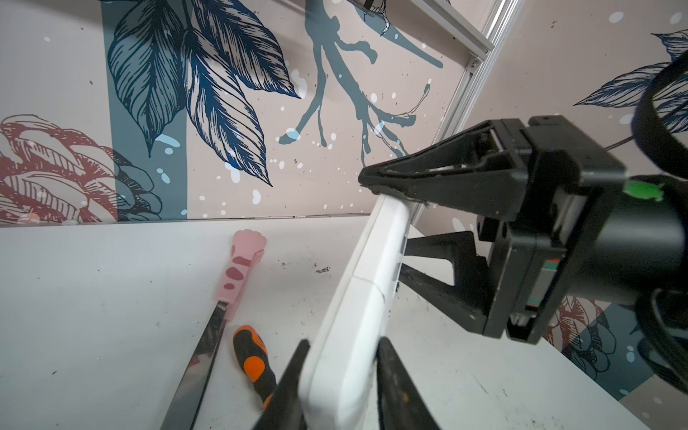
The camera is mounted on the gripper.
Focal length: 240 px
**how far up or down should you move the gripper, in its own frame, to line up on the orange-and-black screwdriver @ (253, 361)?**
12.7 cm down.

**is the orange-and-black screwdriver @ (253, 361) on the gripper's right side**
No.

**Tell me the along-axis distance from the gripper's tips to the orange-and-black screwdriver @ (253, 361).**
7.9 cm.

